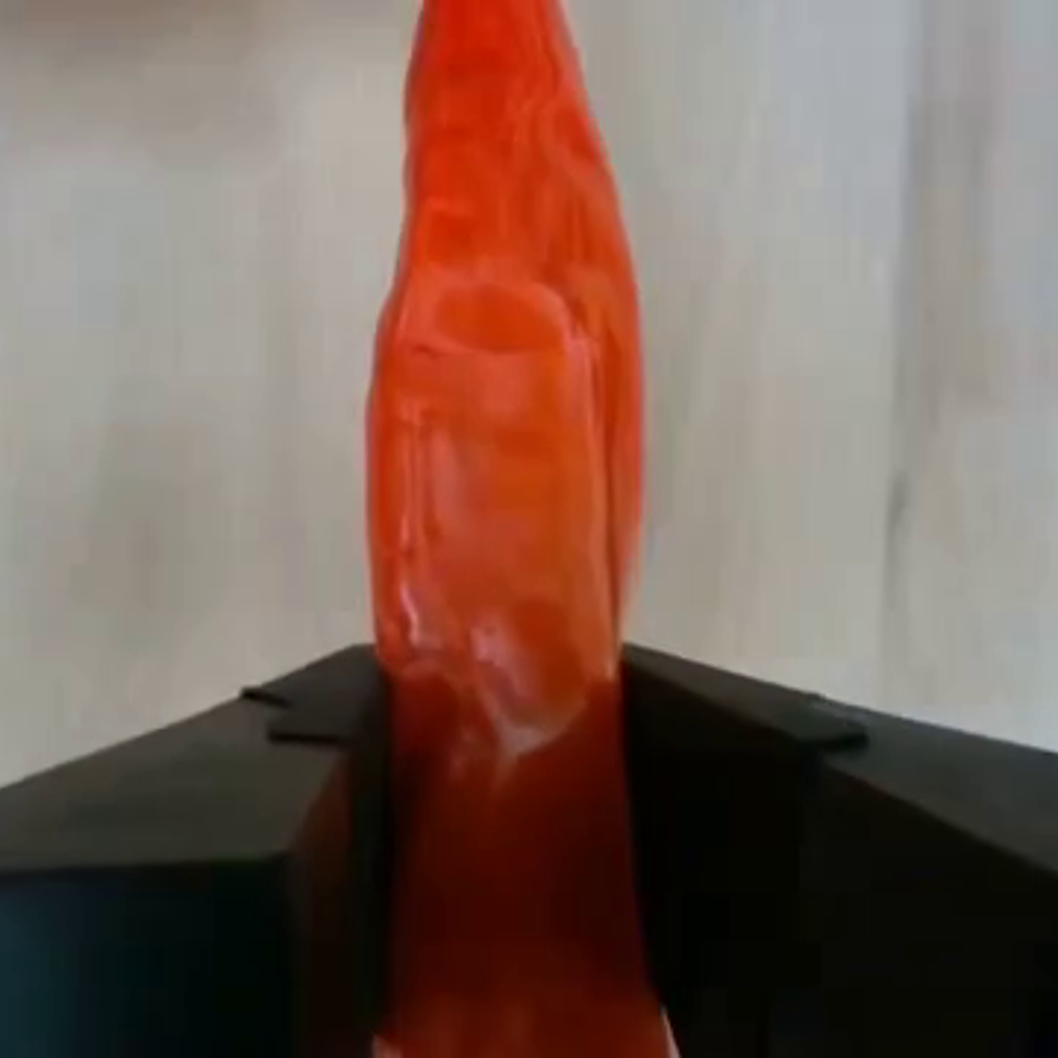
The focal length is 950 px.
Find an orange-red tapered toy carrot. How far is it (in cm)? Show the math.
Pixel: (506, 362)
Endpoints: (370, 533), (635, 526)
Size in the image = √((635 - 370)² + (533 - 526)²) = 265 px
Actual size ≈ 2.6 cm
Distance from the camera = focal length · actual size / size in the image = 950 · 2.6 / 265 = 9.3 cm
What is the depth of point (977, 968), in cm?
4.8
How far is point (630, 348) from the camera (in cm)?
9.9
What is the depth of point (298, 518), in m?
0.14
